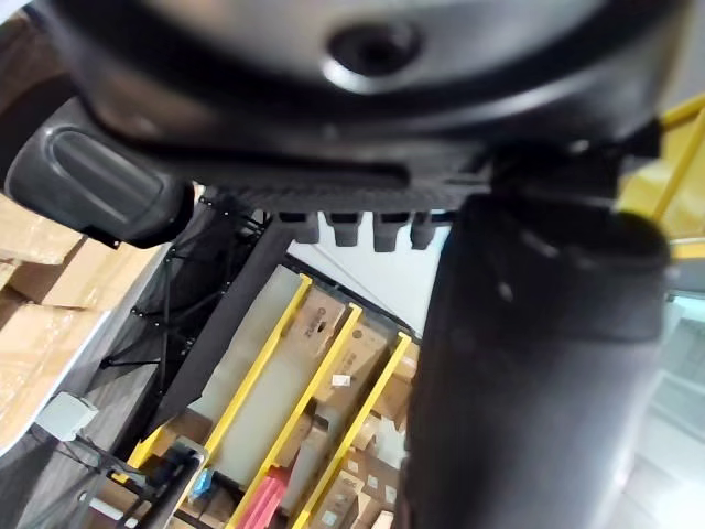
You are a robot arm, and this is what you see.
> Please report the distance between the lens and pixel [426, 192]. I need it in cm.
6.3
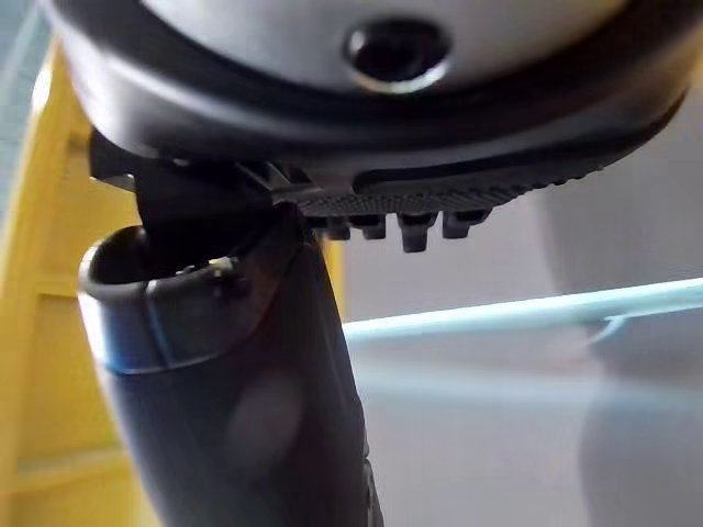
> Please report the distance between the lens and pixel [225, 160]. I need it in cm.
6.7
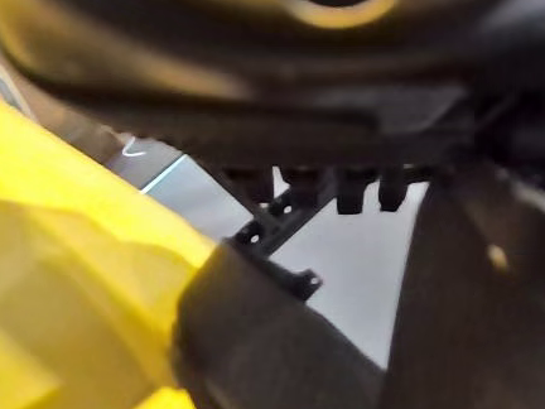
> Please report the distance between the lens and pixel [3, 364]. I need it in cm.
6.8
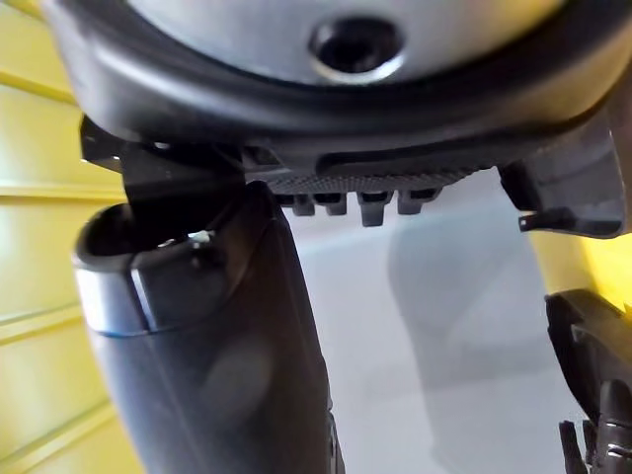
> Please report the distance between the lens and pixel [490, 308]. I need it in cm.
16.4
